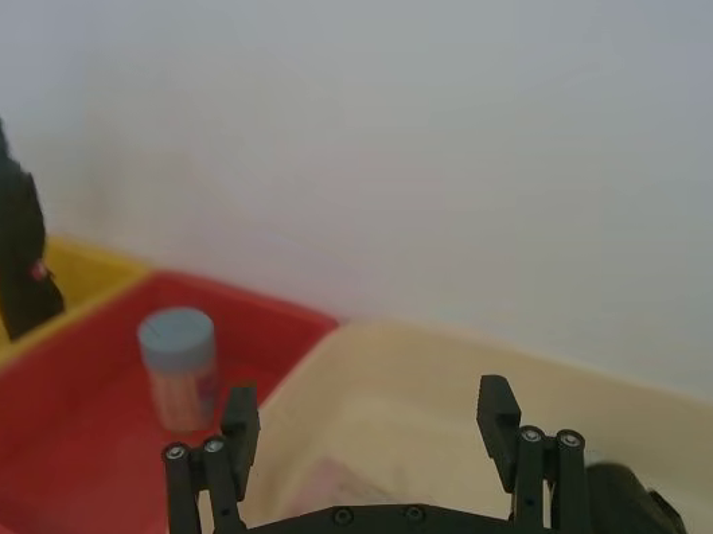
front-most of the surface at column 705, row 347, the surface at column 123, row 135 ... surface at column 705, row 347
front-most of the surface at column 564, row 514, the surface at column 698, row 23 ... surface at column 564, row 514
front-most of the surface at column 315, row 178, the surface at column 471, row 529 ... surface at column 471, row 529
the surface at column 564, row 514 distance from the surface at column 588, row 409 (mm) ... 267
